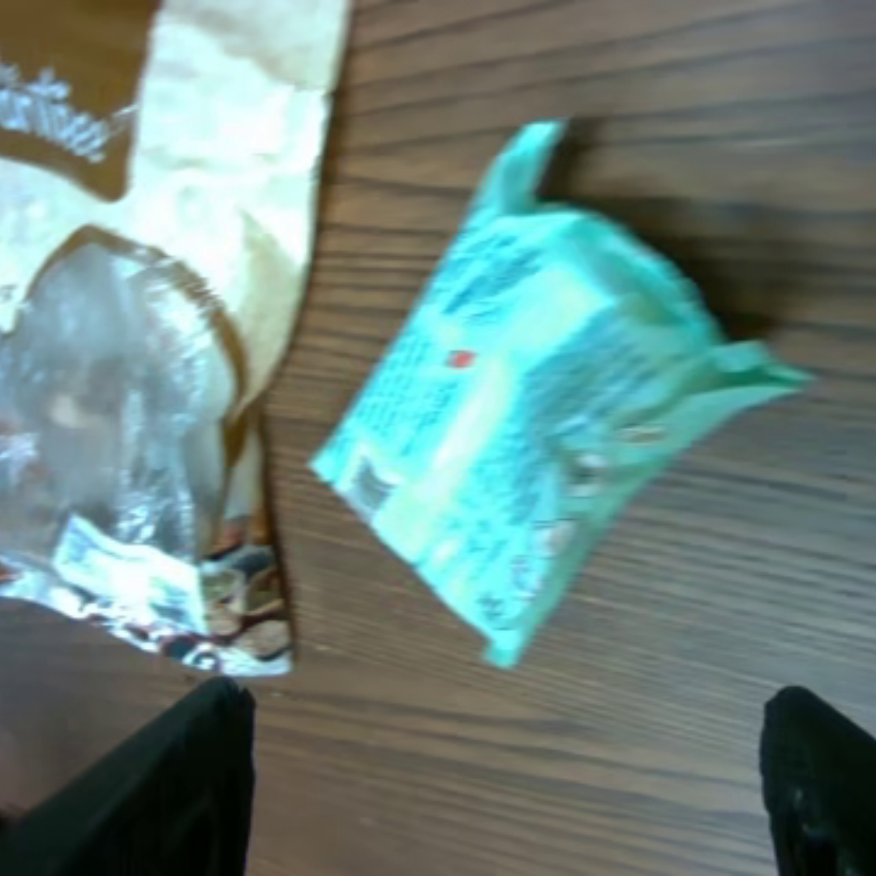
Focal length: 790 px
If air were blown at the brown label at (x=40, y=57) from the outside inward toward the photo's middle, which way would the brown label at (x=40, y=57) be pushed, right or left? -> right
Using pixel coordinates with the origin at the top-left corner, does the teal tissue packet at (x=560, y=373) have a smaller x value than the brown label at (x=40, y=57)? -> no
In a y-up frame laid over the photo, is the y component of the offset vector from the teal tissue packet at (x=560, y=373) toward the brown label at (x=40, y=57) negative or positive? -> positive
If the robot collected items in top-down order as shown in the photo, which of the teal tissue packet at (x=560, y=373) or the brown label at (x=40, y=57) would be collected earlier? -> the brown label
